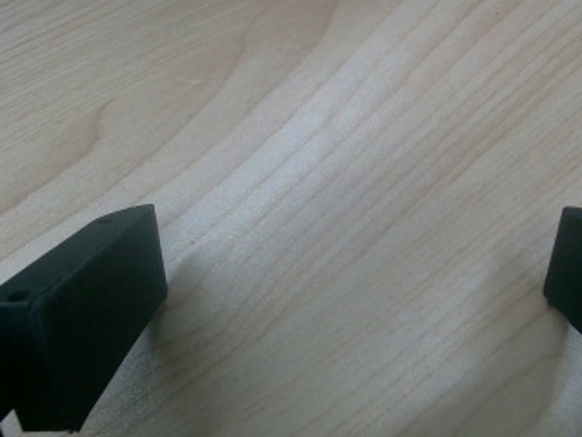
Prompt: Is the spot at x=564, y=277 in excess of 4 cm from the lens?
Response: yes

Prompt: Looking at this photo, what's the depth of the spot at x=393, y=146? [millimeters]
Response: It's 120 mm away.

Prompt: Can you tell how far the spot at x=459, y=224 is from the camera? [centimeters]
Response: Around 10.8 cm.

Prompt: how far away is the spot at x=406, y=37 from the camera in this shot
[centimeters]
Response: It's about 14.0 cm away.

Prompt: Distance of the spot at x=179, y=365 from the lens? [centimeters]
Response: Somewhere near 9.8 cm.

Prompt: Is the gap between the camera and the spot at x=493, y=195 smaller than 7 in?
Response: yes

